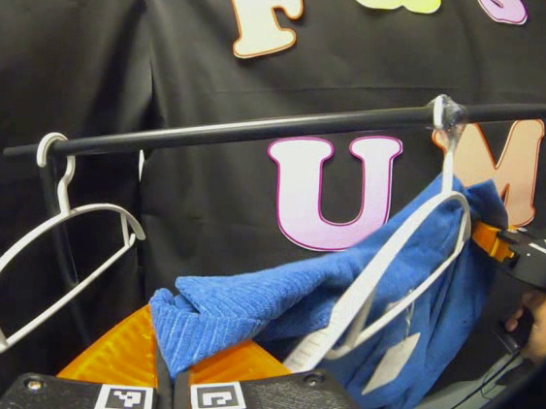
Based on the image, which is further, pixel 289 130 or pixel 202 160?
pixel 202 160

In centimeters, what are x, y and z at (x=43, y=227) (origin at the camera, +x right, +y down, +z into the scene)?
(-19.0, 3.0, 20.9)

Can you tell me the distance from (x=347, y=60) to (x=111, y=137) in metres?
0.616

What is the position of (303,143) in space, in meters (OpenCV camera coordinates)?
(0.077, -0.162, 0.740)

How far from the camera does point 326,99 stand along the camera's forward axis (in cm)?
69.3

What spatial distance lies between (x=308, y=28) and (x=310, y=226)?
21.34 inches

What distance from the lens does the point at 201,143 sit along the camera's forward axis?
0.234 meters

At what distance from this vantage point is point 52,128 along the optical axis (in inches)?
15.56

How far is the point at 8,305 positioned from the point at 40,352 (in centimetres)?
15.3

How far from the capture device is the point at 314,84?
0.688 m

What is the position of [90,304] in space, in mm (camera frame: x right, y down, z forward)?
(-433, 313, 655)

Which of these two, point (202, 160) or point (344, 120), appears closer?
point (344, 120)

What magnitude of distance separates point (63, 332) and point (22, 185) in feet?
1.166

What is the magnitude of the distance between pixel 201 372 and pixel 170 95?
0.788 m

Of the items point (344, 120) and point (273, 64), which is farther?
point (273, 64)

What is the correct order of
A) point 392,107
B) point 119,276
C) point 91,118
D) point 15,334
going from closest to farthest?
1. point 15,334
2. point 91,118
3. point 392,107
4. point 119,276

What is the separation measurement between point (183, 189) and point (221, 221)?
0.450 feet

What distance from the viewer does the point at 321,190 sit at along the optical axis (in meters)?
0.752

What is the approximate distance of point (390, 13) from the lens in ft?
1.879

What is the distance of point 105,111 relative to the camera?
541mm

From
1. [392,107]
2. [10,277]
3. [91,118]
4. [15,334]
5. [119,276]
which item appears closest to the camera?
[15,334]

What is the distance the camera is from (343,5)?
0.595m

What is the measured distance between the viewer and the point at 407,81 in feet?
2.062
